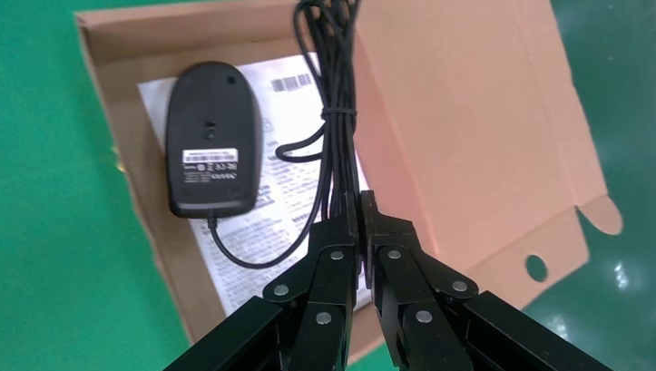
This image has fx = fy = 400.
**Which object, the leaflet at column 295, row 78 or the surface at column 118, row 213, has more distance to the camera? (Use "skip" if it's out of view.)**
leaflet at column 295, row 78

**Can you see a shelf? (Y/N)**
N.

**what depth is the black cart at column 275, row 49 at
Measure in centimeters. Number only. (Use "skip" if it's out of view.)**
skip

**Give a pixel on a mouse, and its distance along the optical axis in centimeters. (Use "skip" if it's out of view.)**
column 212, row 141, 26.3 cm

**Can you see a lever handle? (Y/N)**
N.

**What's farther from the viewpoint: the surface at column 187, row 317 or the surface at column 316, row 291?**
surface at column 187, row 317

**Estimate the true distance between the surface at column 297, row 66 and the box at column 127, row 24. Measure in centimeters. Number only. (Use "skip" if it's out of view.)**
13.6

